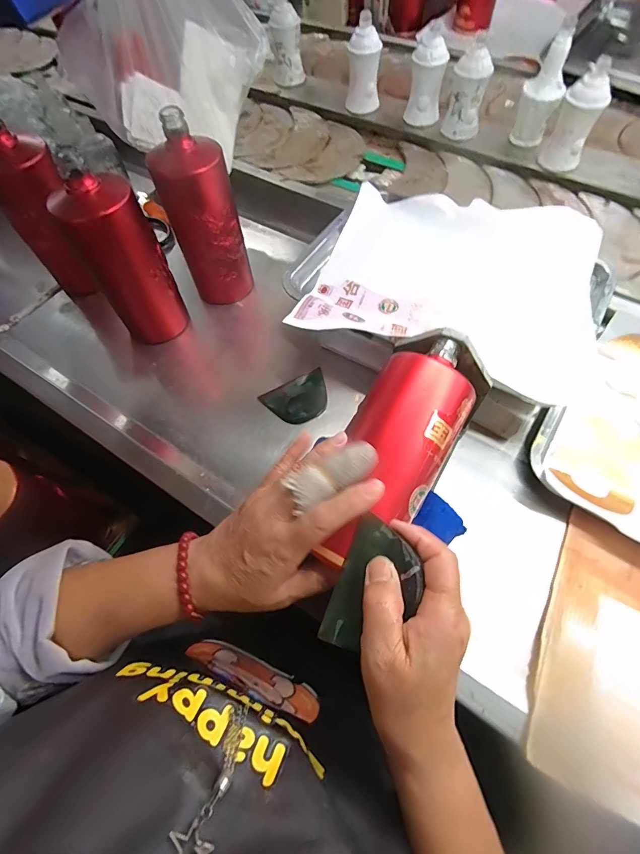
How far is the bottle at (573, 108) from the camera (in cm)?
54.3
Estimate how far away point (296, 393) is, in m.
0.441
